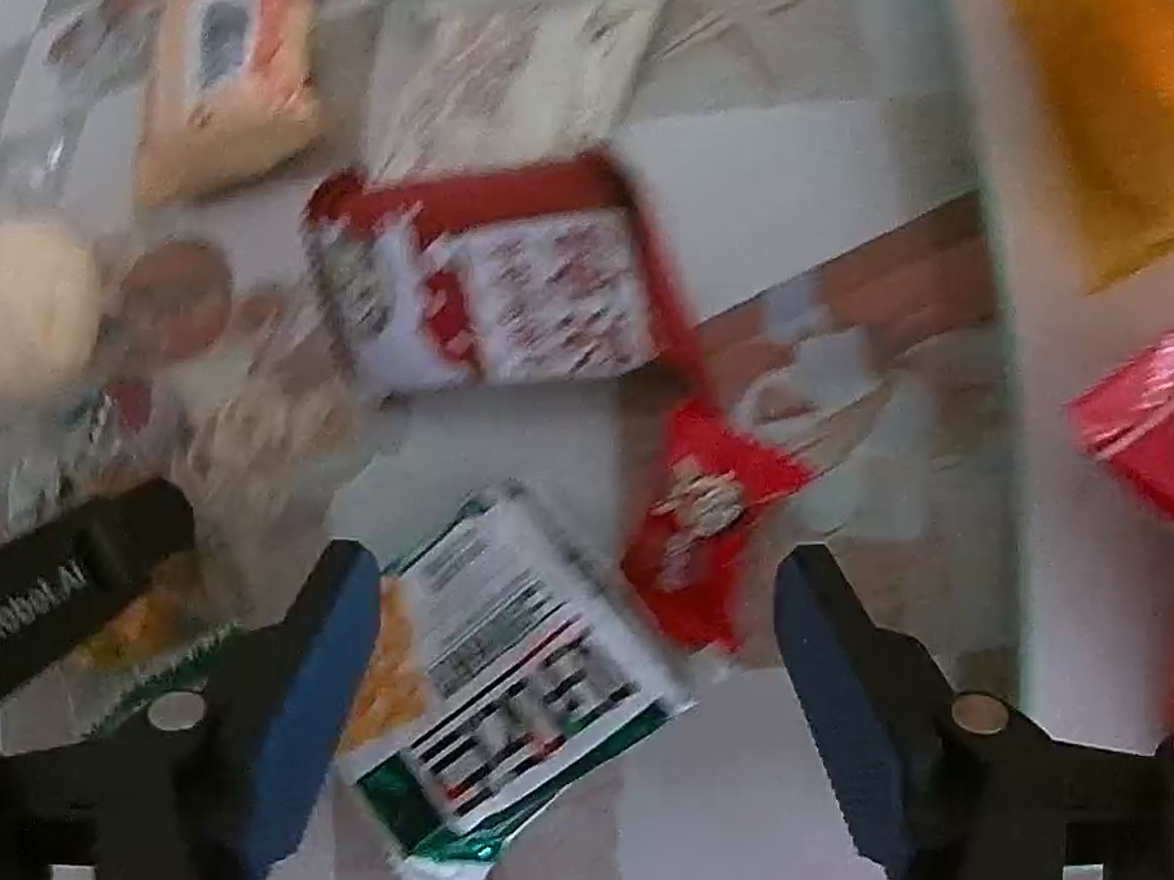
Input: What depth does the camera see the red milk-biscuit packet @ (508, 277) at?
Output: 15 centimeters
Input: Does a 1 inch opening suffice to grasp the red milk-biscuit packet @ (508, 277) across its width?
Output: no
